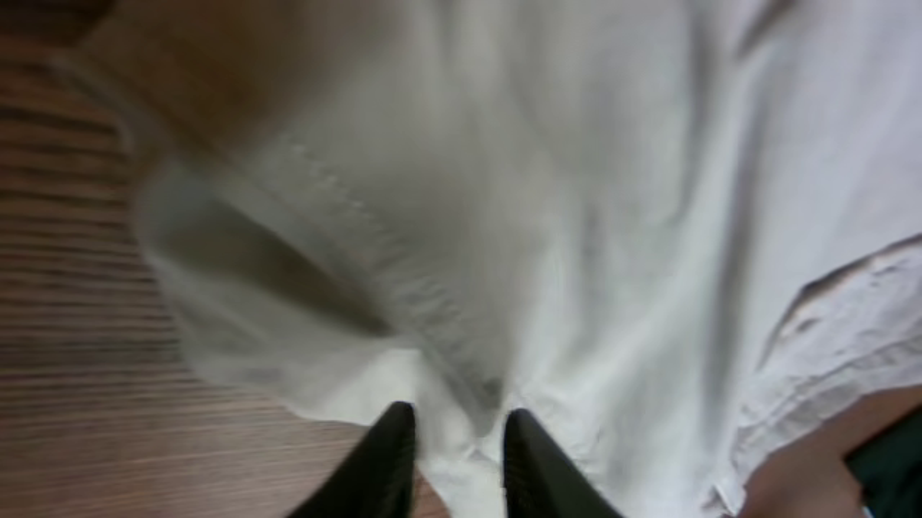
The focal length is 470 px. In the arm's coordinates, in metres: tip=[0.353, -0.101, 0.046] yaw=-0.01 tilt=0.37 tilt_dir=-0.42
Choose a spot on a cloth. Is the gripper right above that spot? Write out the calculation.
Cloth: at (497, 206)
Where the gripper would land: (402, 288)
Gap right in the image ≈ 0.029 m
Gap up in the image ≈ 0.020 m
Image right, in the arm's axes = (cos(yaw), sin(yaw)) = (cos(-0.01), sin(-0.01)) = (1.000, -0.010)
Image up, in the arm's axes = (-sin(yaw), cos(yaw)) = (0.010, 1.000)
Move = gap right × image right + gap up × image up = 0.029 × (1.000, -0.010) + 0.020 × (0.010, 1.000) = (0.029, 0.020) m
Target = tip + move = (0.353, -0.101) + (0.029, 0.020) = (0.382, -0.081) m
Distance to move = √(0.029² + 0.020²) = 0.035 m
Lined up (within 0.02 m)? 0.035 ≥ 0.02, so no
